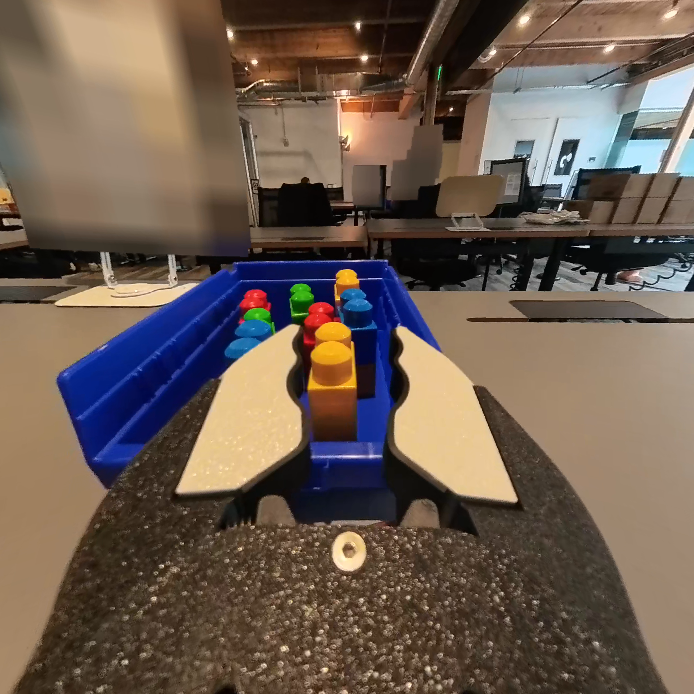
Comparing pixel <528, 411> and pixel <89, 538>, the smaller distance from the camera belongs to pixel <89, 538>.
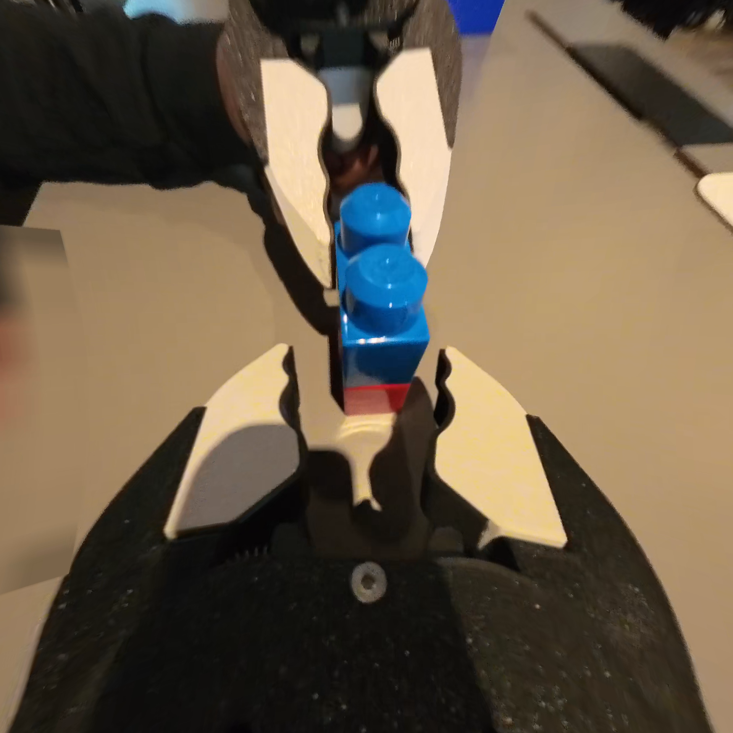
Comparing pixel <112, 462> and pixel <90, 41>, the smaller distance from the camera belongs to pixel <112, 462>.
